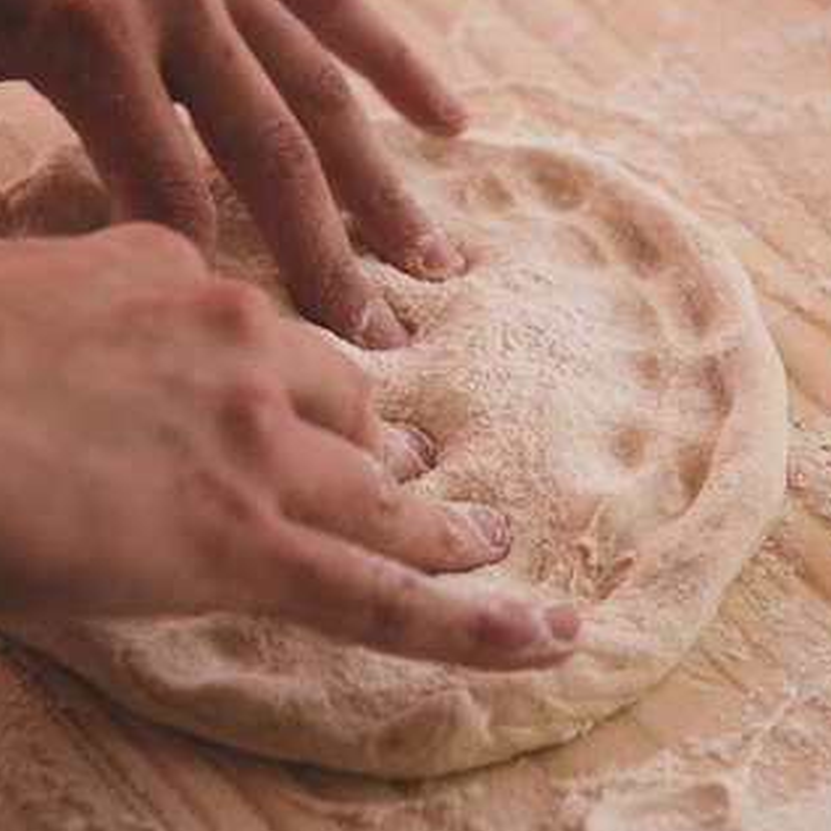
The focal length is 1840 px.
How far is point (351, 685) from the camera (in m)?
0.424
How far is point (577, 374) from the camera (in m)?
0.489
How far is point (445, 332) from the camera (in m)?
0.497
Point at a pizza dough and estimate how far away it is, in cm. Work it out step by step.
Pixel: (529, 429)
Edges: (237, 745), (719, 240)
Size in pixels = √((719 - 237)² + (745 - 240)²) = 698 px
Real size ≈ 18.0 cm
Depth = focal length × real size / size in pixels = 1840 × 18.0 / 698 = 47.4 cm
